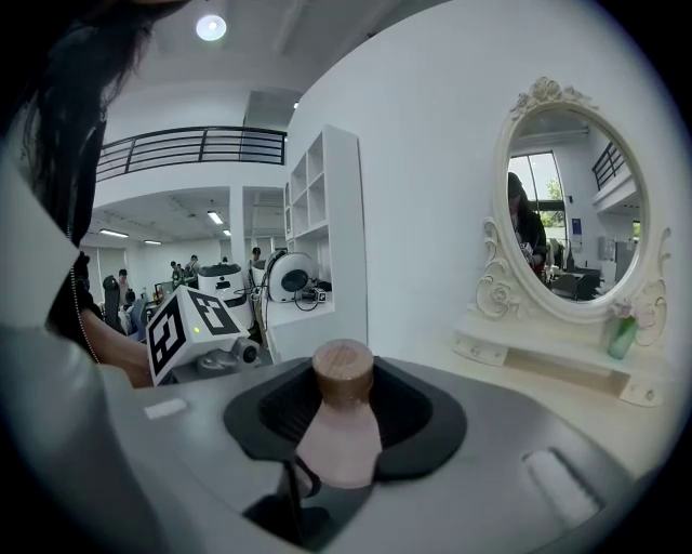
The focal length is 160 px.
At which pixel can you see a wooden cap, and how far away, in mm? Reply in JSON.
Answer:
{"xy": [342, 372], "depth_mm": 80}

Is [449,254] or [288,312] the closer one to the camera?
[449,254]

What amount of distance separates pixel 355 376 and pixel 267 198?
3952mm

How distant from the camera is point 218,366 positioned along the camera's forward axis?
109 mm

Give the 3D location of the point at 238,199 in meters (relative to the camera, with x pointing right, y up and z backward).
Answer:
(-1.790, 1.254, -2.292)

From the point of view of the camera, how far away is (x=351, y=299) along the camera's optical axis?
3.249 ft

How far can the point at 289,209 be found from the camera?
151.6 centimetres

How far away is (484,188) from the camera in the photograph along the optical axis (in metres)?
0.42

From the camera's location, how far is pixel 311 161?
3.412ft

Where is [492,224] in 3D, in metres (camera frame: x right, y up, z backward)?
(0.441, 0.152, -0.383)

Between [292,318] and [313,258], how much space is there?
795 millimetres

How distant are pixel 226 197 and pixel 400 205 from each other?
3.60 meters

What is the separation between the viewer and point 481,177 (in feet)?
1.36

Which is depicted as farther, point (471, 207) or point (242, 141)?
point (242, 141)

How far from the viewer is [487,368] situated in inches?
13.22

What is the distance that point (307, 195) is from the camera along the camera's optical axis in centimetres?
107.1

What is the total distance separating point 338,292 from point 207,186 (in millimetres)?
2946

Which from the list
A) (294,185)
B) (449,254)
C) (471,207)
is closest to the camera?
(471,207)
